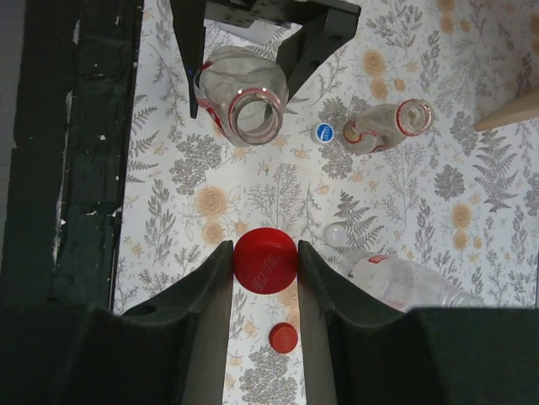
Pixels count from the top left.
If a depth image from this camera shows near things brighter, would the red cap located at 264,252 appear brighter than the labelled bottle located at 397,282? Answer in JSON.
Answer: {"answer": "yes"}
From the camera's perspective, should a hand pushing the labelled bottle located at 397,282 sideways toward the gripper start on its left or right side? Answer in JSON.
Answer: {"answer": "right"}
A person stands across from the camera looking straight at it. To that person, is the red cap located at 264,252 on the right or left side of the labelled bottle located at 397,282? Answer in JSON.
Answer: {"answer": "right"}
